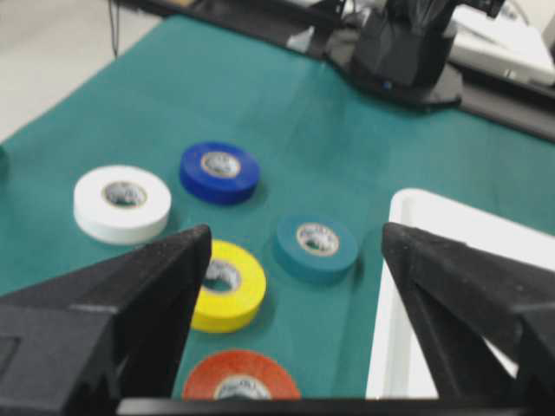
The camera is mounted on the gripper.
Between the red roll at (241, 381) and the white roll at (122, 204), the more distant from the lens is the white roll.
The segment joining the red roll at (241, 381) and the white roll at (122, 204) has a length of 7.8in.
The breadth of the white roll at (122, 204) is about 2.9in.
